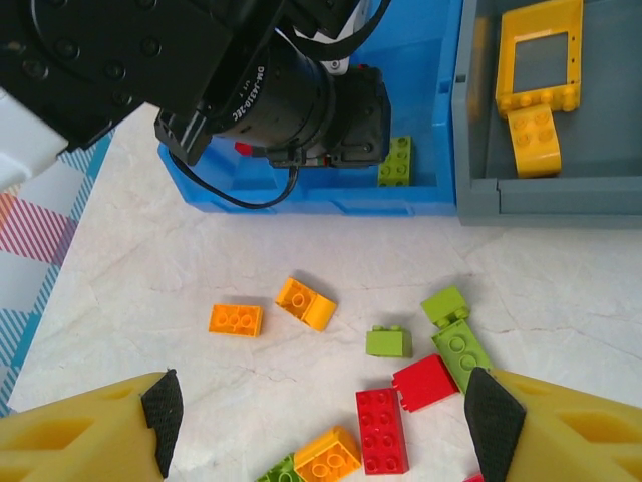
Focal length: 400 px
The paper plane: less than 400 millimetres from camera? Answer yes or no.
paper plane not visible

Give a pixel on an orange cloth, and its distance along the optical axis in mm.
can't see any orange cloth

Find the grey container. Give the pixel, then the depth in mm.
542,186, 281 millimetres

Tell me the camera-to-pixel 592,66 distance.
around 350 millimetres

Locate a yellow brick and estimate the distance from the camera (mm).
534,140, 312 millimetres

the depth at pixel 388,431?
around 315 millimetres

